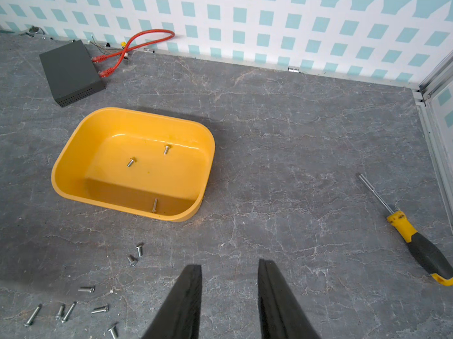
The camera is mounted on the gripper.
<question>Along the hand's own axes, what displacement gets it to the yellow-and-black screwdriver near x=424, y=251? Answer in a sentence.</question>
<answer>Using the gripper's own axes, the move from the fingertips to the yellow-and-black screwdriver near x=424, y=251 is 29.6cm right, 18.0cm down and 17.6cm forward.</answer>
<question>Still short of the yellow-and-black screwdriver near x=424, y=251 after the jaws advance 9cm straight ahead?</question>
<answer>Yep.</answer>
